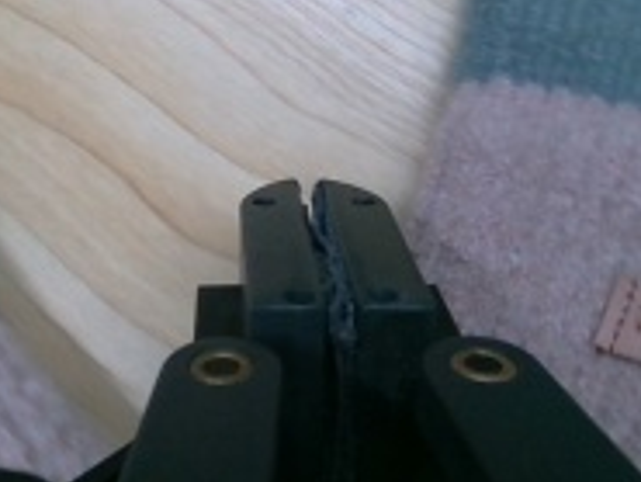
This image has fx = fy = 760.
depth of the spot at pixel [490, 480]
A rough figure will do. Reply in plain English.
The spot at pixel [490, 480] lies at roughly 2 inches from the camera.
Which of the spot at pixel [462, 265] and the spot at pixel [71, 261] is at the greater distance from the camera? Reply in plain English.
Depth comparison of the spot at pixel [462, 265] and the spot at pixel [71, 261]: the farther is the spot at pixel [71, 261].
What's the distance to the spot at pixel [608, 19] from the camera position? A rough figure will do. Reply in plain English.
Looking through the camera, the spot at pixel [608, 19] is about 5 inches away.
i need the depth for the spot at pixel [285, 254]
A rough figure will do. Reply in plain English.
The z-distance from the camera to the spot at pixel [285, 254] is 3 inches.
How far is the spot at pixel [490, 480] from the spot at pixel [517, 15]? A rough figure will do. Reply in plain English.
The spot at pixel [517, 15] lies at a distance from the spot at pixel [490, 480] of about 3 inches.
